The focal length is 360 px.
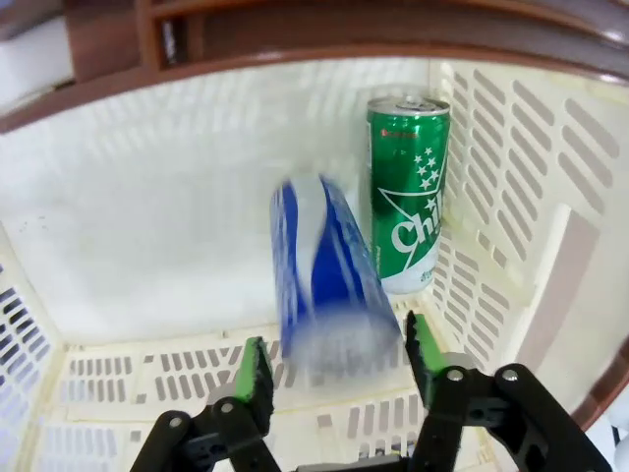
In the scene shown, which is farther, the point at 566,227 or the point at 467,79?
the point at 467,79

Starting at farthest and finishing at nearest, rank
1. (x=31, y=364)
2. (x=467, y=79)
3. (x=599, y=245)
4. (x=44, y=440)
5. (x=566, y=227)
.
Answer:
(x=31, y=364) → (x=44, y=440) → (x=467, y=79) → (x=566, y=227) → (x=599, y=245)

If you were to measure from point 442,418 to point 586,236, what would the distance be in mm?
94

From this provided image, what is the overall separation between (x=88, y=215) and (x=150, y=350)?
13.8 cm

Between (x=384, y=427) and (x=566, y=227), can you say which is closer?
(x=566, y=227)

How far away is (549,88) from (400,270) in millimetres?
152

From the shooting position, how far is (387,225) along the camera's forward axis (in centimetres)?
22.4

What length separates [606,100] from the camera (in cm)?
8.7

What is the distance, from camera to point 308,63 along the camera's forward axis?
0.20m

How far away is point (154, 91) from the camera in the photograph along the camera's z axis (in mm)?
195

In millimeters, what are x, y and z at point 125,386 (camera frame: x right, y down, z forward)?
(-165, 125, 261)

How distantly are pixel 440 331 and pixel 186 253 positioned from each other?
212mm

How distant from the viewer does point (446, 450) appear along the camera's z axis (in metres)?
0.07

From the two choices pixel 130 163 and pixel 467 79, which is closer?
pixel 467 79

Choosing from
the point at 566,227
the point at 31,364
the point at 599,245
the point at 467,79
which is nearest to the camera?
the point at 599,245

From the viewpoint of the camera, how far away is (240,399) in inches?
4.00

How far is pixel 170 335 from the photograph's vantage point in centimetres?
30.3

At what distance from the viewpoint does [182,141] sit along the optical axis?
216 mm

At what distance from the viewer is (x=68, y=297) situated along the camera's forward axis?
26.6cm

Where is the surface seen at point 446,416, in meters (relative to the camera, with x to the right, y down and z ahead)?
(0.035, 0.046, 0.082)

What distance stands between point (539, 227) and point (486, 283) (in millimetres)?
64

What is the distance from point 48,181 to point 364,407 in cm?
28.7

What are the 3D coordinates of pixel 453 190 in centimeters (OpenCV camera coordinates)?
(9.2, -3.5, 22.4)
